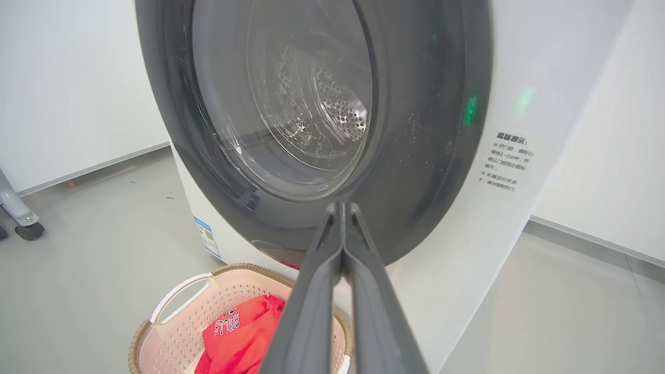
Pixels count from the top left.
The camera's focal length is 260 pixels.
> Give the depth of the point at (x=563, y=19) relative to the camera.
~0.15m
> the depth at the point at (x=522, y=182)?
~0.21m
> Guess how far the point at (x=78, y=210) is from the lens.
~0.84m
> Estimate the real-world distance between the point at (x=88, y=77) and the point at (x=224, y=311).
~0.92m
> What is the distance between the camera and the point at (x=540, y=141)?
~0.19m
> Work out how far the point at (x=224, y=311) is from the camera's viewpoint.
~0.48m
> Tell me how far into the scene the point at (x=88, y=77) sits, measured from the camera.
~0.80m
